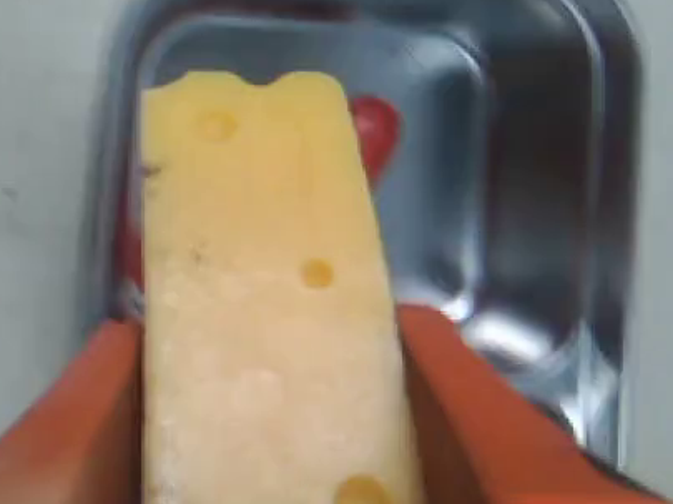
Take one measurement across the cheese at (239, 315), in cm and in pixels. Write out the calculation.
Physical span ≈ 3.2 cm
Edge pixels: (147, 316), (392, 314)
Span in pixels = √((392 - 147)² + (316 - 314)²) = 245 px
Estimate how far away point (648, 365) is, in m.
0.301
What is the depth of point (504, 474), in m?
0.076
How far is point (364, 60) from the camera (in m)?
0.265
